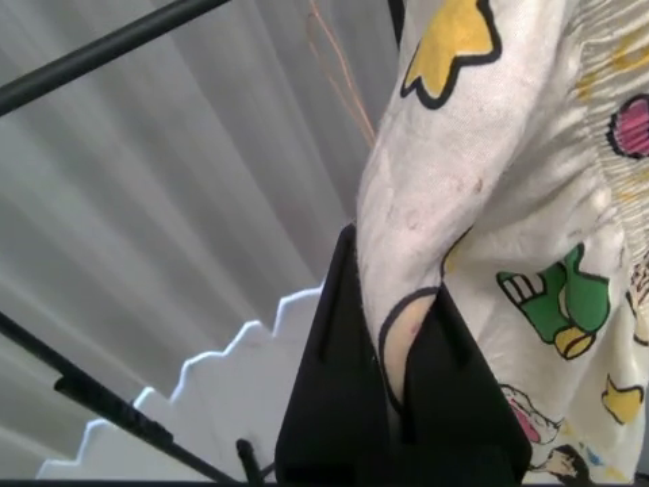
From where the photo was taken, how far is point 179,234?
129.2 cm

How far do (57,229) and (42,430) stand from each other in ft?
2.327

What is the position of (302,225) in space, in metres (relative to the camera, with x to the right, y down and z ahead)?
(-0.072, -0.060, 1.487)

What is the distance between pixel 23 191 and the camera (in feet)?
3.398

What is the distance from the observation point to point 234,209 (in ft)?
4.425

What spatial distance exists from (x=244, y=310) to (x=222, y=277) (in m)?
0.174

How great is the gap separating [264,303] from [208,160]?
0.576m

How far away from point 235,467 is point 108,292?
0.630 metres

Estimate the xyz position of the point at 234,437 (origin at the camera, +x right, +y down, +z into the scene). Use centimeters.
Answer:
(-27.4, 59.9, 134.7)

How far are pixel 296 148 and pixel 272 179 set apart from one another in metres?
0.120

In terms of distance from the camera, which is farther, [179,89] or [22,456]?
[22,456]

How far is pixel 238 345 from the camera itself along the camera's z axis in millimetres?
1583

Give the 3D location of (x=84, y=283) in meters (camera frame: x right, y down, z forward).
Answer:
(-0.663, 0.111, 1.226)

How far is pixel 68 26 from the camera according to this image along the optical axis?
903 mm

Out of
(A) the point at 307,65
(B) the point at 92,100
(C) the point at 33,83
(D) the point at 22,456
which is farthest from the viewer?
(D) the point at 22,456

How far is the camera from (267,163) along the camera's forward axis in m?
1.306

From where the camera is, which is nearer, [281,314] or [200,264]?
[200,264]

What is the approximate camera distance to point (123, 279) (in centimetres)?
128.4

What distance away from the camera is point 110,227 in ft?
3.881

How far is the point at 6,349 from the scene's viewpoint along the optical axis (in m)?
1.215

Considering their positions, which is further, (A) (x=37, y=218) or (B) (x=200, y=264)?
(B) (x=200, y=264)

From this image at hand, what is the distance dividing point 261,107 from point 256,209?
12.41 inches

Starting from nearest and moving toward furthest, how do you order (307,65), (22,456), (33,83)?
(33,83) < (307,65) < (22,456)
